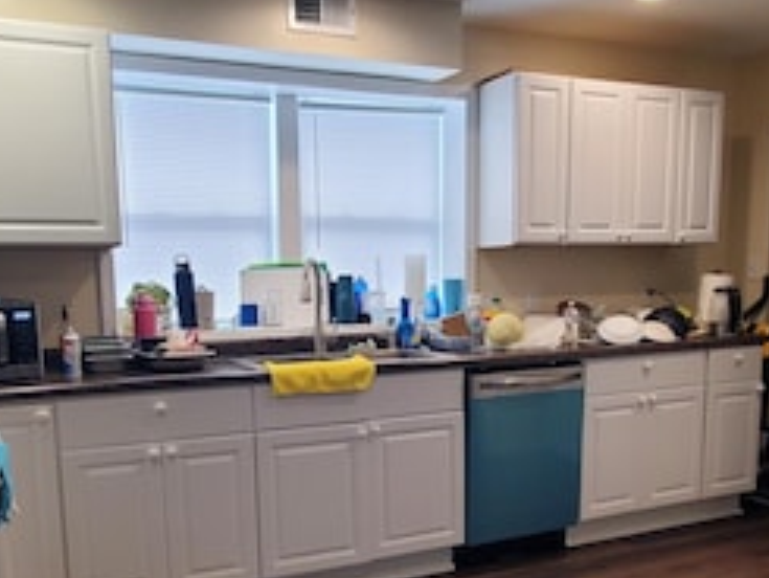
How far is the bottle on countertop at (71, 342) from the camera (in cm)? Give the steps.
Opposite edges: (67, 305), (74, 379)
Actual span: about 27.0 cm
Span in pixels = sqrt((74 - 67)^2 + (379 - 305)^2) = 74 px
Focal length: about 720 px
Distance = focal length * actual span / span in pixels = 720 * 27.0 / 74 = 262.7 cm
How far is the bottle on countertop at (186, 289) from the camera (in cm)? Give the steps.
Opposite edges: (182, 255), (188, 332)
Actual span: about 33.4 cm
Span in pixels = sqrt((188 - 182)^2 + (332 - 255)^2) = 77 px
Distance = focal length * actual span / span in pixels = 720 * 33.4 / 77 = 312.3 cm
